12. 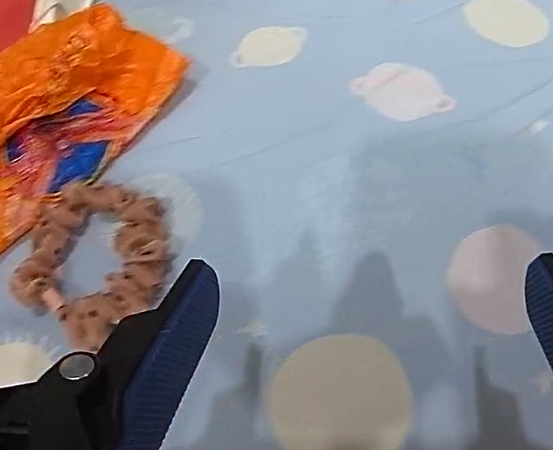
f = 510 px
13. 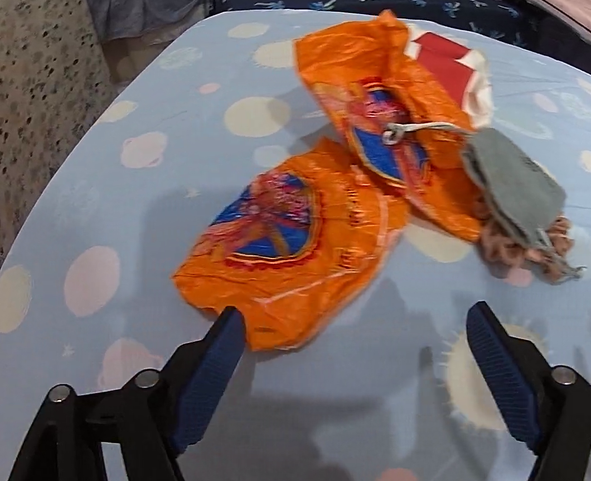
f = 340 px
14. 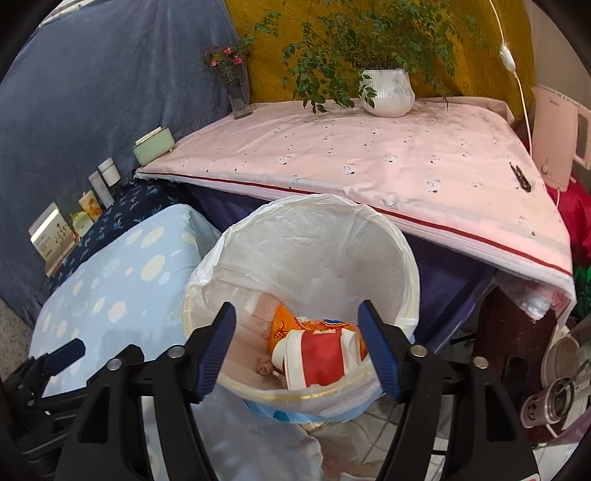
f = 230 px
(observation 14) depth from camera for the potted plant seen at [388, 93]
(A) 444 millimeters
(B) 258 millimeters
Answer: A
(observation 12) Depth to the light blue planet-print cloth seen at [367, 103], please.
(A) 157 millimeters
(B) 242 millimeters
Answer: B
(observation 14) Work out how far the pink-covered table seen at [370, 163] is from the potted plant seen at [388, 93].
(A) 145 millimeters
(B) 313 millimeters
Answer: B
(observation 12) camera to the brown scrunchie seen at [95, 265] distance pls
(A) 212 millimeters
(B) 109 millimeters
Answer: A
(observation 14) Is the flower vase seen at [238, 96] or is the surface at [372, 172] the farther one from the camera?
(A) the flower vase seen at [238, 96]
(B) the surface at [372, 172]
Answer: A
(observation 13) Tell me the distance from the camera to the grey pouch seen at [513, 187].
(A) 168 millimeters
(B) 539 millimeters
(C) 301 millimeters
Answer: A
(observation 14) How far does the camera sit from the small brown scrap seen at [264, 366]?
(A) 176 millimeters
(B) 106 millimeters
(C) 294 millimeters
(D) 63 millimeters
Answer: C
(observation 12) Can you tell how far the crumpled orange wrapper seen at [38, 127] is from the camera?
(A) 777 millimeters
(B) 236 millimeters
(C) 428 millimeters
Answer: B
